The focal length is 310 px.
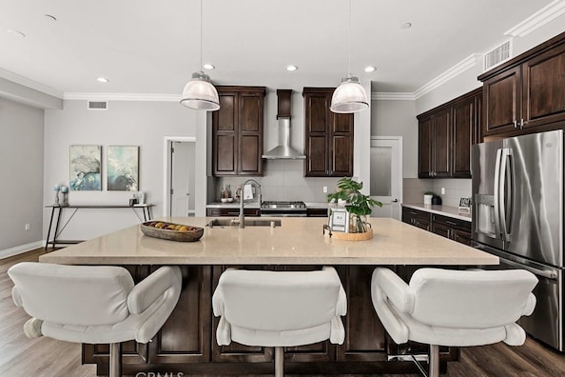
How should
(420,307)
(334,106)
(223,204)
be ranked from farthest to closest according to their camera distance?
(223,204) > (334,106) > (420,307)

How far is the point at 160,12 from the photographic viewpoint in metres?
2.84

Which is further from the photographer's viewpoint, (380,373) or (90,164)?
(90,164)

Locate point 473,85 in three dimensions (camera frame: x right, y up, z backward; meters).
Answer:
(2.45, 1.33, -3.86)

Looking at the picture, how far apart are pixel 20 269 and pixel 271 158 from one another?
13.0ft

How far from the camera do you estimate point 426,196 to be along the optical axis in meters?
4.88

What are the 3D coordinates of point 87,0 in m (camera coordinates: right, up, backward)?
(-1.69, 1.63, -2.68)

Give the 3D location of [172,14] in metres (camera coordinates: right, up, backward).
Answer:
(-1.02, 1.62, -2.87)

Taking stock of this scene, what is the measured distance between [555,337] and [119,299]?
296 centimetres

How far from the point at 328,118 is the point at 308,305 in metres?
4.00

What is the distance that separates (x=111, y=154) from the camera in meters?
5.74

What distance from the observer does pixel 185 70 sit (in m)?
4.40

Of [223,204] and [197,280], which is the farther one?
[223,204]

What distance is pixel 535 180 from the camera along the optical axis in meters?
2.36

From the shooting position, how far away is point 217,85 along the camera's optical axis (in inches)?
197

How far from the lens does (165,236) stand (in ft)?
6.76

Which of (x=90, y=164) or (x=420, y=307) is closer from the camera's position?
(x=420, y=307)

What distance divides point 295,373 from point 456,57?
13.0ft

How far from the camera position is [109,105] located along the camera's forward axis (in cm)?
572

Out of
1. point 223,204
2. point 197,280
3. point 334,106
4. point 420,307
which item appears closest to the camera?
point 420,307

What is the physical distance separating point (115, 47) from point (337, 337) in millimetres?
3900

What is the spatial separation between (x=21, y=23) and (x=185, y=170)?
3538 millimetres

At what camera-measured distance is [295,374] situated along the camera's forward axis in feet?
6.79
